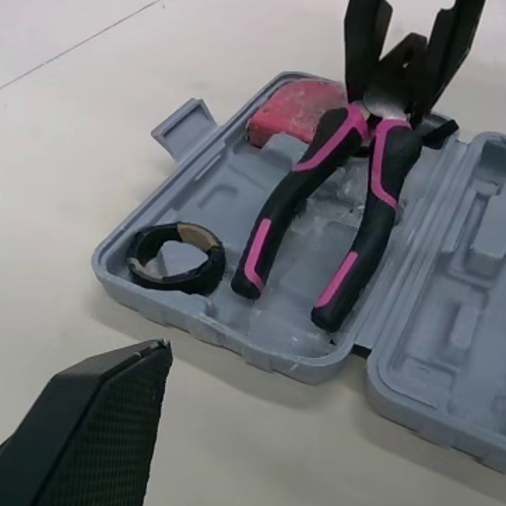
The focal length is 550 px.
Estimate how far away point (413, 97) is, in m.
0.249
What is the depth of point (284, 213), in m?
0.233
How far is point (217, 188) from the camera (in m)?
0.287
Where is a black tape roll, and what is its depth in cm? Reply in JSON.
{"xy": [200, 281], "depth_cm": 23.6}
